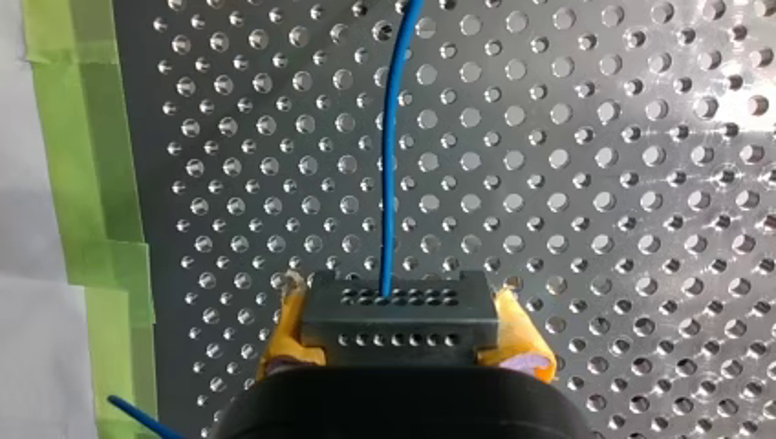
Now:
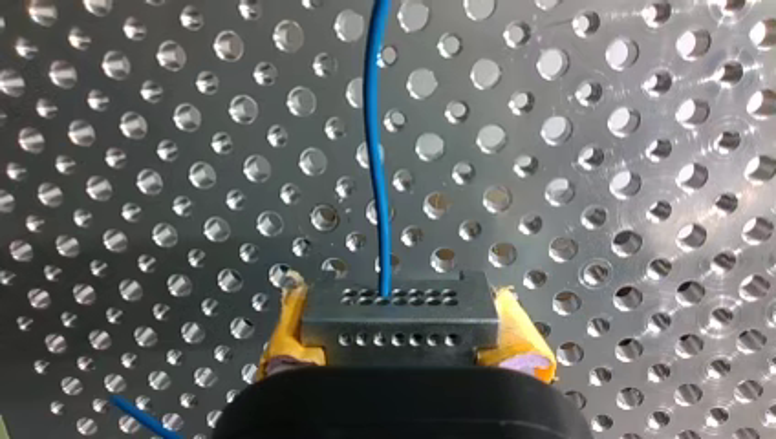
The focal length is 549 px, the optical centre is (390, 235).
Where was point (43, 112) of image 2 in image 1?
[248, 188]
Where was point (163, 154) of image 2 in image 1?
[327, 226]
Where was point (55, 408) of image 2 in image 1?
[200, 400]
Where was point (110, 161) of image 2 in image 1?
[288, 227]
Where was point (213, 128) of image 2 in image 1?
[365, 214]
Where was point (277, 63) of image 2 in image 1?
[417, 177]
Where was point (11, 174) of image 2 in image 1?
[214, 227]
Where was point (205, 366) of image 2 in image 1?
hidden
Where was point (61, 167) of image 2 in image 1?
[251, 226]
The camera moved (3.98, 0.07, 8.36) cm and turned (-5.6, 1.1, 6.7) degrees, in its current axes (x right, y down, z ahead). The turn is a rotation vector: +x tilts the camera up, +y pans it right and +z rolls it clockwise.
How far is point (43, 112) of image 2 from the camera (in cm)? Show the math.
In image 1: (248, 188)
Lens distortion: small
Without the rotation = (248, 188) rotated by (5.6, -1.1, -6.7) degrees = (227, 151)
Disparity in x = 227 - 43 = 184 px
Pixels from centre = 227 - 390 = -163 px
Depth = (focal length * move right - pixels from centre * move ahead) / disparity = (549 * 3.98 - (-163) * 8.36) / 184 = (2185.02 - (-1362.68)) / 184 = 3547.7 / 184 = 19.3 cm
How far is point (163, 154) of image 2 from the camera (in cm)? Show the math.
In image 1: (327, 226)
Lens distortion: small
Without the rotation = (327, 226) rotated by (5.6, -1.1, -6.7) degrees = (312, 180)
Disparity in x = 312 - 163 = 149 px
Pixels from centre = 312 - 390 = -78 px
Depth = (focal length * move right - pixels from centre * move ahead) / disparity = (549 * 3.98 - (-78) * 8.36) / 149 = (2185.02 - (-652.08)) / 149 = 2837.1 / 149 = 19.0 cm
